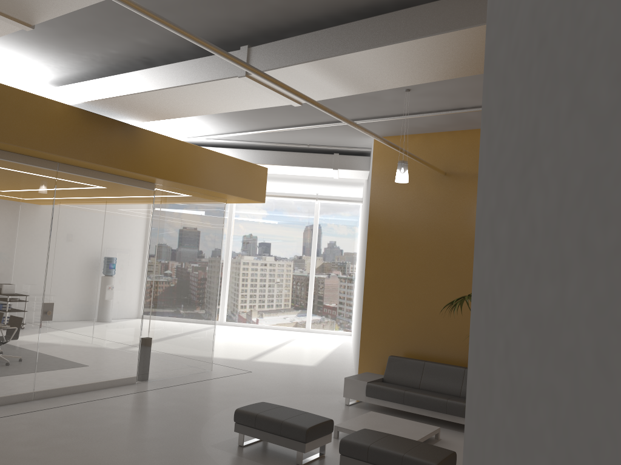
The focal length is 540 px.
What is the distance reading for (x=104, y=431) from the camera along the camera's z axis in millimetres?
6252

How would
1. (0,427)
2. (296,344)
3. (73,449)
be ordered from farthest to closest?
(296,344), (0,427), (73,449)

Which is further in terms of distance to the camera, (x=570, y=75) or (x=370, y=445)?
(x=370, y=445)

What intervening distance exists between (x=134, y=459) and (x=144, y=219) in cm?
429

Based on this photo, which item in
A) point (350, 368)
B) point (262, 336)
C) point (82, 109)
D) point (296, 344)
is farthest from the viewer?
point (262, 336)

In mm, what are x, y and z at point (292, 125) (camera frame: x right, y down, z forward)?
(-307, -1847, 9226)

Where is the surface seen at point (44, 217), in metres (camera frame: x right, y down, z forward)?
(-3.65, -0.20, 7.39)

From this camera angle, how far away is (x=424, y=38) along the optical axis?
4515 millimetres

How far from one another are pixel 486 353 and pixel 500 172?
430 millimetres

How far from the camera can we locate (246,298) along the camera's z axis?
1771 cm

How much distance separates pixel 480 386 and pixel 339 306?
16325 millimetres

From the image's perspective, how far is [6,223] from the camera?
6.97 meters

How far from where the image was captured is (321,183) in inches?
597

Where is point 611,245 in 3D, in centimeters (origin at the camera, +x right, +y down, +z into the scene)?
(40, 2, 71)

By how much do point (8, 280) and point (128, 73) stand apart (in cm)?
311

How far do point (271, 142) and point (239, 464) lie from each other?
6.61 m

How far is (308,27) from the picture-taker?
17.9 feet

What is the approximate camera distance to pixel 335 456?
19.7 ft

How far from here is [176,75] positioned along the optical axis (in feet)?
20.3

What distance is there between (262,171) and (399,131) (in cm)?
286

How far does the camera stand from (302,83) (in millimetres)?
5733

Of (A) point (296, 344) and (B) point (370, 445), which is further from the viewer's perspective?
(A) point (296, 344)

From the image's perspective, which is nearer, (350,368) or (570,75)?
(570,75)
